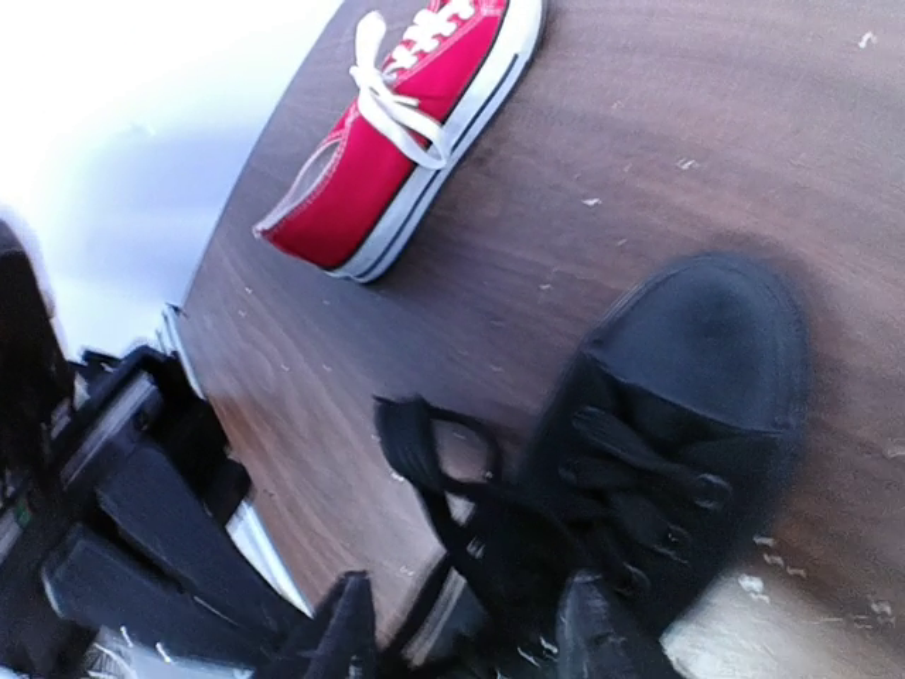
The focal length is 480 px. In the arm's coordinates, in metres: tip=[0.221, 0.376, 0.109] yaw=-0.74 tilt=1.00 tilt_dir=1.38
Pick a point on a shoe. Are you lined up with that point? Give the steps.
Shoe: pixel (359, 197)
Spot straight below the gripper: (628, 553)
Offset right in the picture ≈ -0.105 m
Offset up in the picture ≈ 0.183 m
Picture right, in the arm's axes = (cos(yaw), sin(yaw)) = (cos(-0.74), sin(-0.74)) = (0.738, -0.674)
Picture up, in the arm's axes = (-sin(yaw), cos(yaw)) = (0.674, 0.738)
Move = offset right × picture right + offset up × picture up = -0.105 × (0.738, -0.674) + 0.183 × (0.674, 0.738) = (0.046, 0.206) m
Target = tip + move = (0.221, 0.376) + (0.046, 0.206) = (0.267, 0.582) m
Distance to move = √(0.046² + 0.206²) = 0.211 m
Lined up (within 0.02 m)? 0.211 ≥ 0.02, so no
